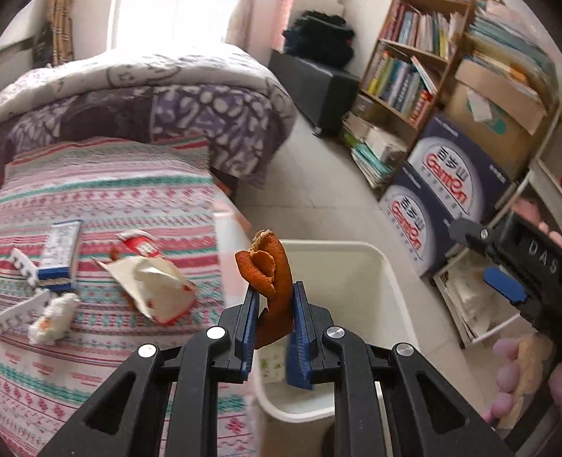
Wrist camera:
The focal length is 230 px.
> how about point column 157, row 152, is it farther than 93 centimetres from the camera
No.
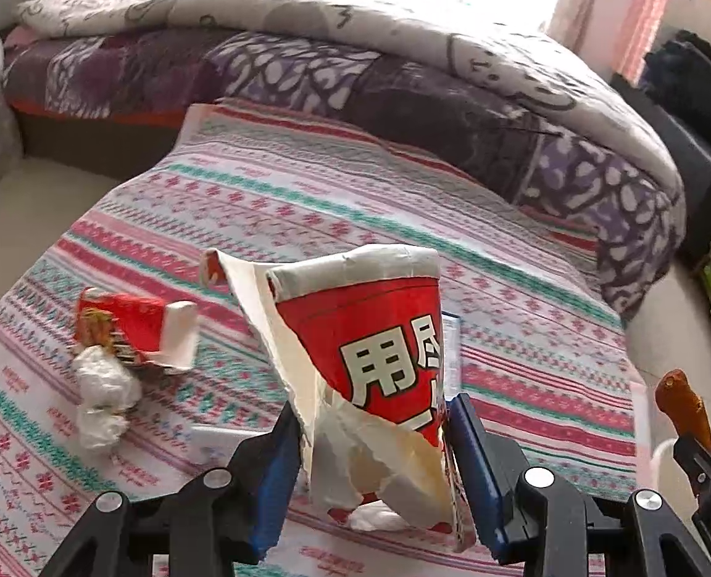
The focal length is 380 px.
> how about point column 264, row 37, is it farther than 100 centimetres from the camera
No.
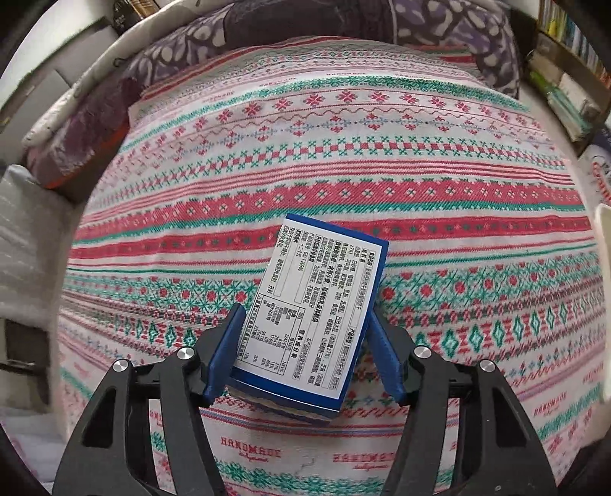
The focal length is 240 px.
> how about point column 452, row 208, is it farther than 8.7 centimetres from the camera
Yes.
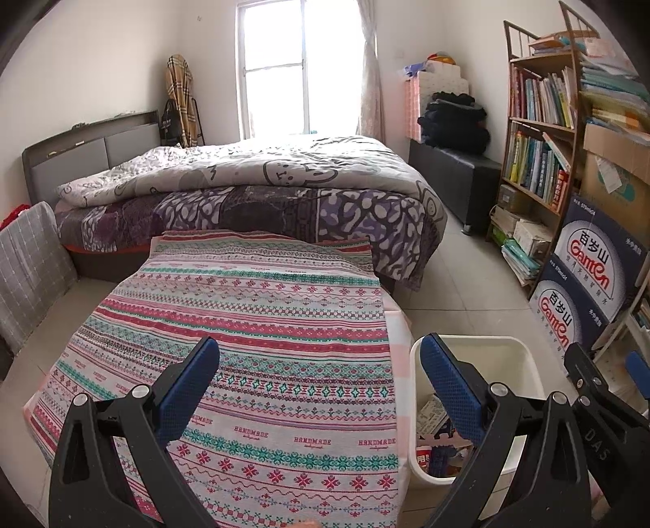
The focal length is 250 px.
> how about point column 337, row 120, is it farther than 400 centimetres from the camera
No.
